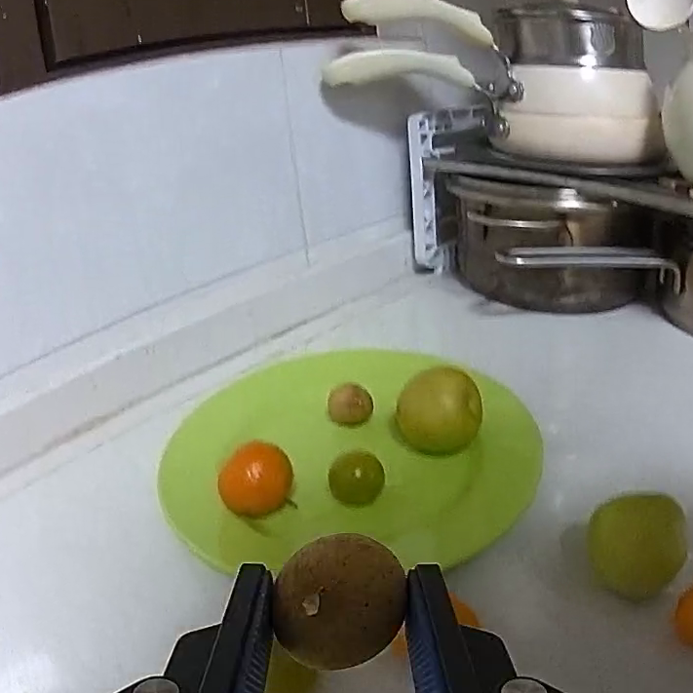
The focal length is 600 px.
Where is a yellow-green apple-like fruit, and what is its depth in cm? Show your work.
Location: (439, 410)
Endpoints: (426, 455), (453, 365)
Span in pixels = √((453 − 426)² + (455 − 365)²) = 94 px
Physical span ≈ 5.2 cm
Distance = focal length × physical span ÷ span in pixels = 600 × 5.2 ÷ 94 = 33.2 cm
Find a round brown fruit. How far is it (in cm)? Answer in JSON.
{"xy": [337, 614], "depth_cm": 10.6}
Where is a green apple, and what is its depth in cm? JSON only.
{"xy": [635, 545], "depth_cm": 22.8}
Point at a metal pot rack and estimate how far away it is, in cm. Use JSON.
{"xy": [628, 185], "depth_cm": 39.4}
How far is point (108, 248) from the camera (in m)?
0.39
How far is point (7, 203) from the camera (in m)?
0.33
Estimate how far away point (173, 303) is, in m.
0.45
